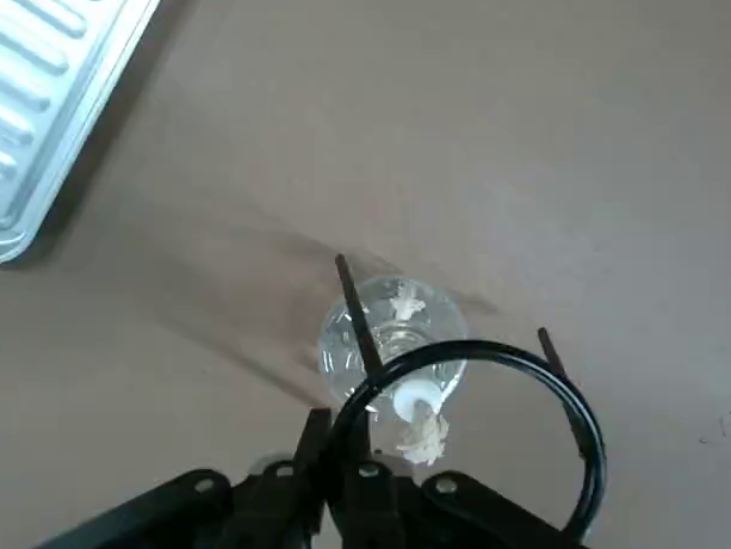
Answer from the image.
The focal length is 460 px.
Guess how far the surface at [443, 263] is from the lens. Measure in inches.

It's 10.7 inches away.

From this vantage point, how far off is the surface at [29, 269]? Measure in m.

Roughly 0.245 meters from the viewpoint.

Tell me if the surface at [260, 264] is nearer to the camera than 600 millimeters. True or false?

True

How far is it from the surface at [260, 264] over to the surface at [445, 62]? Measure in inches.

Somewhere around 5.8 inches.

